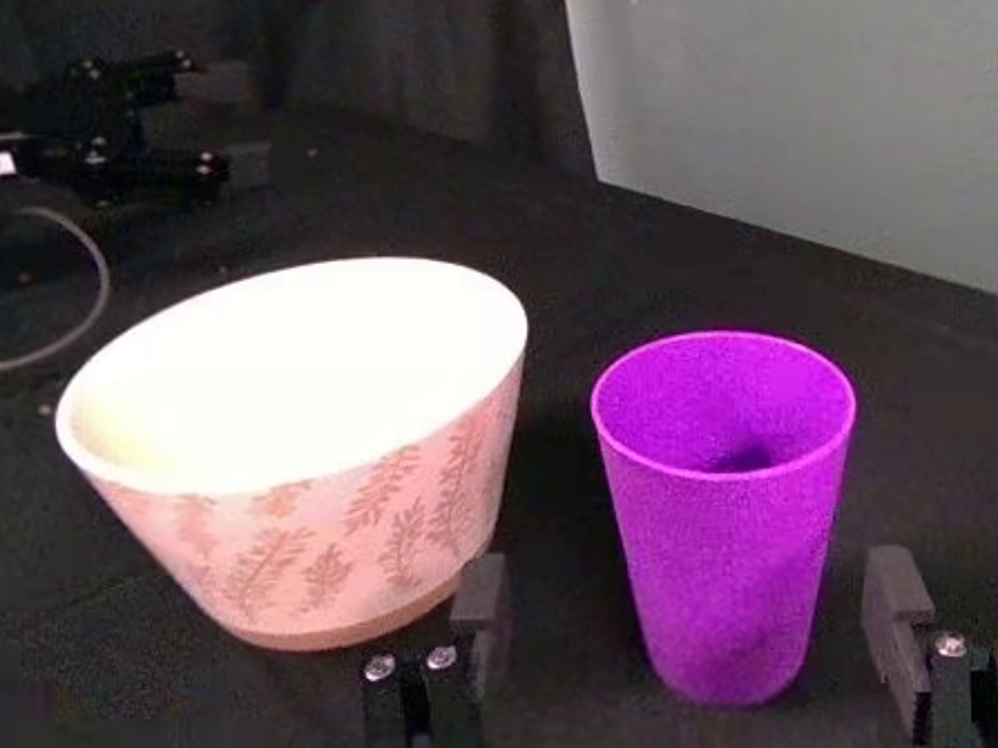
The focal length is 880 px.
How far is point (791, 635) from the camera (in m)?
0.228
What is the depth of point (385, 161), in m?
0.681
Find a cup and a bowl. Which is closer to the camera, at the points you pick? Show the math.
Cup: at (722, 501), depth: about 19.2 cm
Bowl: at (295, 434), depth: about 32.1 cm
Compare the depths: 19.2 < 32.1
Closer to the camera: cup
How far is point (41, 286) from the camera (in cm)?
50.5
